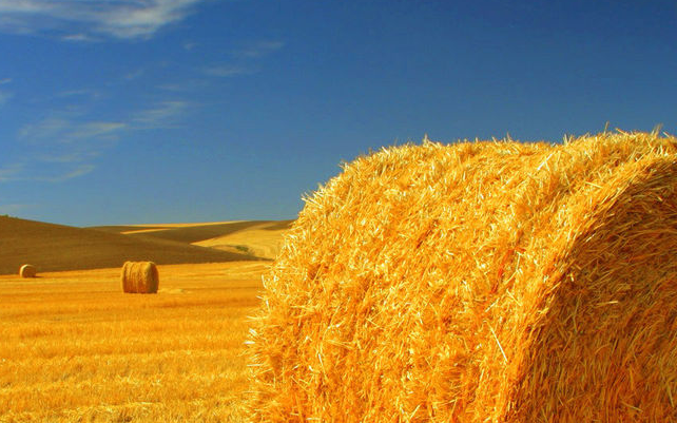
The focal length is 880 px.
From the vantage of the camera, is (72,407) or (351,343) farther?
(72,407)

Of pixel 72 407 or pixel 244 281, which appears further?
pixel 244 281

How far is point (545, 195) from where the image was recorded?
3.67 metres

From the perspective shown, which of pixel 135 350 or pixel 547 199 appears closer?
pixel 547 199

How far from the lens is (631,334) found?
146 inches

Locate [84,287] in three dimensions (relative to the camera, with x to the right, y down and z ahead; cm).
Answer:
(-766, 231, 2610)

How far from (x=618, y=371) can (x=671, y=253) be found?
1.96 feet

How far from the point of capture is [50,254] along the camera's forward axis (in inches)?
1679

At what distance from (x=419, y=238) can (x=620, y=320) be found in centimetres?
93

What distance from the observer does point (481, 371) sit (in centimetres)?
344

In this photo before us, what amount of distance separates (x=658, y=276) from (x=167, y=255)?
1821 inches

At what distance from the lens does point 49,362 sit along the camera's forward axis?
33.3 ft

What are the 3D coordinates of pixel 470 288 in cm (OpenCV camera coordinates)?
(54, 32, 358)

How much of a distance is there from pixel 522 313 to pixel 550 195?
1.83ft

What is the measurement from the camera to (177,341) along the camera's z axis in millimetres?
12058

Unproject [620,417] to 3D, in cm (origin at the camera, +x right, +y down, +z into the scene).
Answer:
(118, 87, 367)

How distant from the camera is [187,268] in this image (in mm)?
40581

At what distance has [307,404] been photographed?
4225 mm

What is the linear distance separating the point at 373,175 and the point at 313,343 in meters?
1.00

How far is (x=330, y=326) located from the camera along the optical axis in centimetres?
412

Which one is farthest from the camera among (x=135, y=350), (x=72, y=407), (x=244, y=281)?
(x=244, y=281)

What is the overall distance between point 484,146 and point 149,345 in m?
8.16

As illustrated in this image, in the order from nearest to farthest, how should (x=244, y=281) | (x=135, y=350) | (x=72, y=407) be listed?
1. (x=72, y=407)
2. (x=135, y=350)
3. (x=244, y=281)
